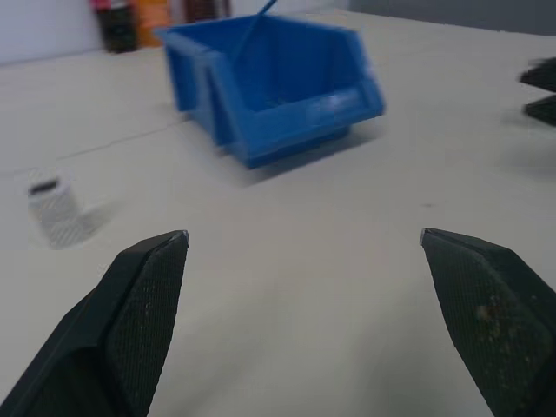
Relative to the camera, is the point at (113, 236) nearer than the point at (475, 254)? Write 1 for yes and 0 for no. 0
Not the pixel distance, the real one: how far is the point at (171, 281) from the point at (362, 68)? 9 in
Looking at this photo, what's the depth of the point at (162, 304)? 3 in
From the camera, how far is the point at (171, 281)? 3 in
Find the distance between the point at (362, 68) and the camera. 10 in
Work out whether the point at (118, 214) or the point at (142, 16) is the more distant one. the point at (142, 16)
